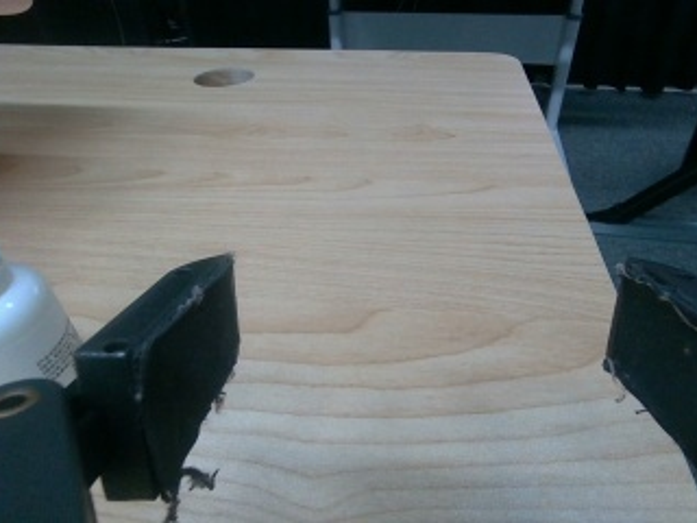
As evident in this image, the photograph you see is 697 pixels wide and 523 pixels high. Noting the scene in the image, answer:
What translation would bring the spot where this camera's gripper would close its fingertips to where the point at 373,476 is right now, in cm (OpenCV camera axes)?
(-0.8, 5.3, 1.9)

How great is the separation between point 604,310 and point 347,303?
9.9cm

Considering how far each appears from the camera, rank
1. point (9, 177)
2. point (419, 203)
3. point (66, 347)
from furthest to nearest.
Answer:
point (9, 177), point (419, 203), point (66, 347)

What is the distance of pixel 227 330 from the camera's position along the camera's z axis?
0.09 m

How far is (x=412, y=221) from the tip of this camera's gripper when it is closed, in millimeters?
119

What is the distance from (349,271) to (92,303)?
10.2 centimetres

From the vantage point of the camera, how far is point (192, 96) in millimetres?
371

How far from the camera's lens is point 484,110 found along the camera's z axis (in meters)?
0.33

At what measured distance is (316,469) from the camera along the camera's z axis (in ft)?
0.44

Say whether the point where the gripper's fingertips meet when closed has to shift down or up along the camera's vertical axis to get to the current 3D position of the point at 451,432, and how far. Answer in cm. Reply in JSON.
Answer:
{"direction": "down", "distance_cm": 4.5}

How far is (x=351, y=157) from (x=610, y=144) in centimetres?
171.2

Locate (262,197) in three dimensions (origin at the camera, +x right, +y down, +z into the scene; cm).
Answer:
(-4.4, -3.4, 25.0)

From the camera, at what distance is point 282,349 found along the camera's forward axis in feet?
0.55

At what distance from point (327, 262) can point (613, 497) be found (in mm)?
131

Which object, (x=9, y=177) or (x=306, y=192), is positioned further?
(x=9, y=177)

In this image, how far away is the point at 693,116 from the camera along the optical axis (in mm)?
1826

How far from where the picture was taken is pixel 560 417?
0.14 meters

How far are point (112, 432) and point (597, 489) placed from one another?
4.79 inches

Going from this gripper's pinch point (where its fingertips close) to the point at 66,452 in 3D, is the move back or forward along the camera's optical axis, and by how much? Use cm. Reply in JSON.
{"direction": "back", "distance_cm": 5.8}

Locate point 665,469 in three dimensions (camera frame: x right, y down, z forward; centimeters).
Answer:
(8.9, 5.9, 12.7)

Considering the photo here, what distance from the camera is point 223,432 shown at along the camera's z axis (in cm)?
14.4

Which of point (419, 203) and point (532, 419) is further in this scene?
point (419, 203)

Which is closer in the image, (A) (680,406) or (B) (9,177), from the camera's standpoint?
(A) (680,406)

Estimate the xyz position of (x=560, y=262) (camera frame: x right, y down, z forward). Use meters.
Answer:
(0.092, 0.000, 0.199)

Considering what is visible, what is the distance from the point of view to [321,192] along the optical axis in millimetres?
252

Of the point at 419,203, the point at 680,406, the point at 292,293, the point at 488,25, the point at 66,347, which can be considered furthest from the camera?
the point at 488,25

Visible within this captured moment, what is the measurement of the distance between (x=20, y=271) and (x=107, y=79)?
13.84 inches
